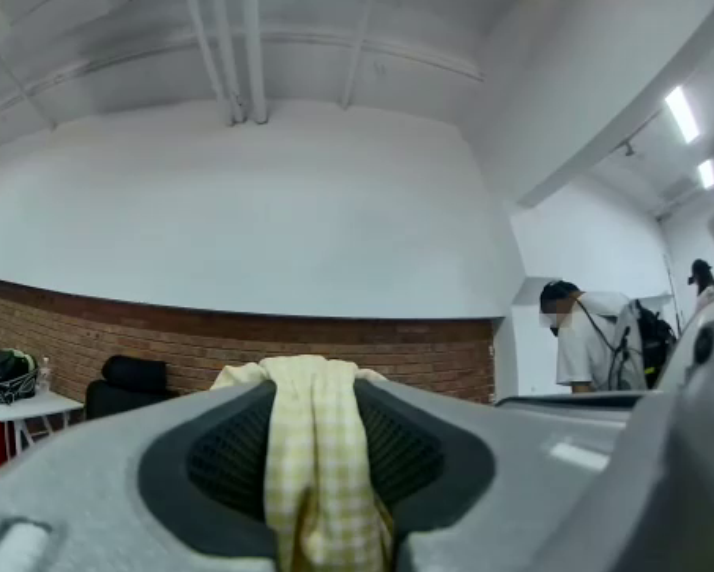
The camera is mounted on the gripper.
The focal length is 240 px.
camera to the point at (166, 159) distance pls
1.16m

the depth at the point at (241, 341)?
1.18m

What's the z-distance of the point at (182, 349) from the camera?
1.08m

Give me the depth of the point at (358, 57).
1.23m

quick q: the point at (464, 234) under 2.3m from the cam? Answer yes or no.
Yes

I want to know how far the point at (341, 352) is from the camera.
1.30m

